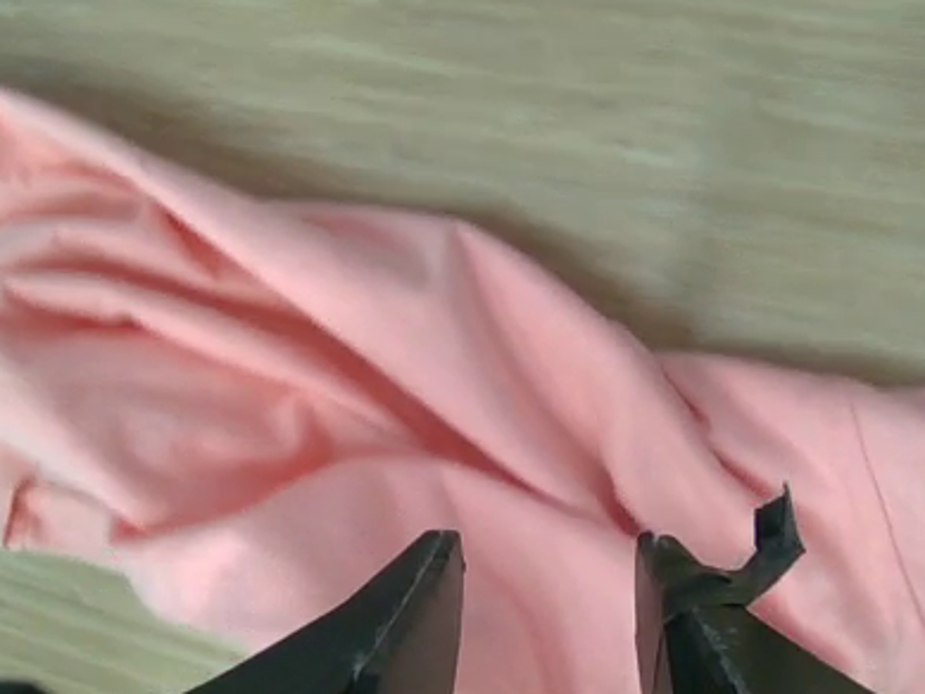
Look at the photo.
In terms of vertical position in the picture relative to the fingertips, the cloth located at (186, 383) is further up.
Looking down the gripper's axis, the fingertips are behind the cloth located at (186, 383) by 10.4cm.
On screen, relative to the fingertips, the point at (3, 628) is lower.
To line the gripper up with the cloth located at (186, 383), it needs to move 10.7cm to the left.
